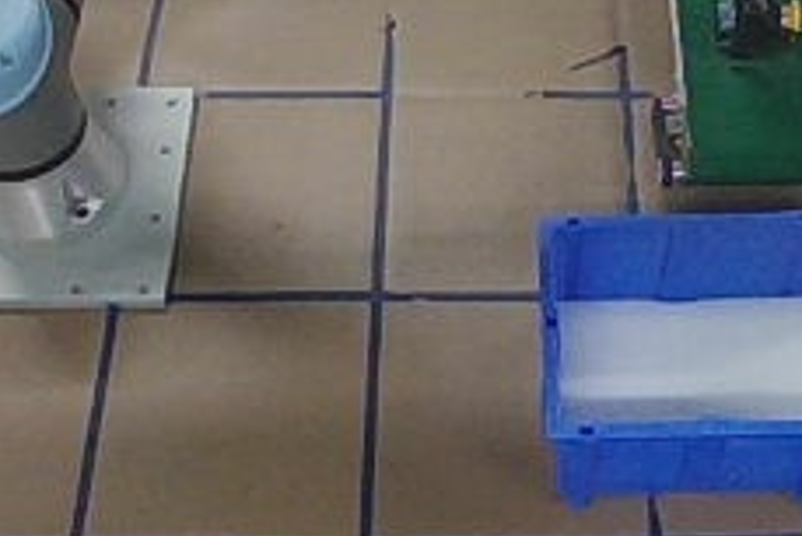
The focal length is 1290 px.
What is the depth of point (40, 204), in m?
1.154
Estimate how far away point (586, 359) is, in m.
1.115
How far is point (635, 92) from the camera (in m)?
1.298
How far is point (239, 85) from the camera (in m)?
1.307
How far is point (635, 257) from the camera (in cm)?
108.5
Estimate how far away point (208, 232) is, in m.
1.219
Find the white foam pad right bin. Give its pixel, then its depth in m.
(625, 359), 1.114 m
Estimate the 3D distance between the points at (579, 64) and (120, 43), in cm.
47.4
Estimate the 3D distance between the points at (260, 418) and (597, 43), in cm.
52.9
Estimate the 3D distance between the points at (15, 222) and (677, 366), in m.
0.607
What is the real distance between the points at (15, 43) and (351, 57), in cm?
38.2
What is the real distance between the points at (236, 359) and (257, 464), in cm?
10.7
